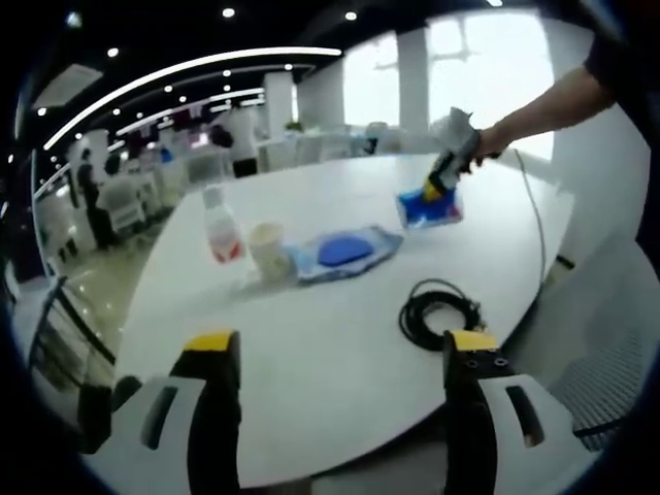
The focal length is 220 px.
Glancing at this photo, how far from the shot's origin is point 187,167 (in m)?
1.737

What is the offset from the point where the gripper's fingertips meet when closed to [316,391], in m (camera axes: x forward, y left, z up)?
(0.076, 0.022, -0.114)

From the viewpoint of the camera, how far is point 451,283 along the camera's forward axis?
1.100 feet

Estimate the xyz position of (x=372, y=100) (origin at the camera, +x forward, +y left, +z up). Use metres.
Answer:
(3.401, -0.636, 2.611)

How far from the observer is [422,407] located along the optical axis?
6.73 inches

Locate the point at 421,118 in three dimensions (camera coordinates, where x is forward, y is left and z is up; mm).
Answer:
(2628, -1194, 1785)

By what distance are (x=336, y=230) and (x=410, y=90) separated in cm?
320.0

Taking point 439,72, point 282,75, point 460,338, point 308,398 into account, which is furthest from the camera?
point 282,75

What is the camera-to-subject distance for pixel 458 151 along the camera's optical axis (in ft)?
1.003

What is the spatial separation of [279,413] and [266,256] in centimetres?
22.8

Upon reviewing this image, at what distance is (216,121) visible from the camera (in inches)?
84.67

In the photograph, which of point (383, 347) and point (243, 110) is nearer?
point (383, 347)

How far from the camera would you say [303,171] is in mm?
1029

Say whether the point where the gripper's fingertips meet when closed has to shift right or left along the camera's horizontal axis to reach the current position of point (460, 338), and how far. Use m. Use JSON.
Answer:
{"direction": "right", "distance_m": 0.067}

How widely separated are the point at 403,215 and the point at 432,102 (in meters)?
2.931

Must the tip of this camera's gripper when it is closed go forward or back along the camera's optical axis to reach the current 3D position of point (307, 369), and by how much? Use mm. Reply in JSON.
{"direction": "forward", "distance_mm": 100}

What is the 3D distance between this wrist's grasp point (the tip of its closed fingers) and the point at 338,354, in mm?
146

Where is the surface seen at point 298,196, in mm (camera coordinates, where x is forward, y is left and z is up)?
(725, 135, 155)

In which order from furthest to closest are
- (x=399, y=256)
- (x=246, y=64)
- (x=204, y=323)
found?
(x=246, y=64)
(x=399, y=256)
(x=204, y=323)

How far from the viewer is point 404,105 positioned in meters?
2.766

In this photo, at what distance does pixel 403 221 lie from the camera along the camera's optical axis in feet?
1.400

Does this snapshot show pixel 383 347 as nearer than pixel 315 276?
Yes

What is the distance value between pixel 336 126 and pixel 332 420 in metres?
2.932

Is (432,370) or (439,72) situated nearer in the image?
(432,370)

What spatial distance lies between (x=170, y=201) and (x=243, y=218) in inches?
161.42

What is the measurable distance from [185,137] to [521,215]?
3651mm

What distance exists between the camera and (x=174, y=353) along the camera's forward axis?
219 millimetres
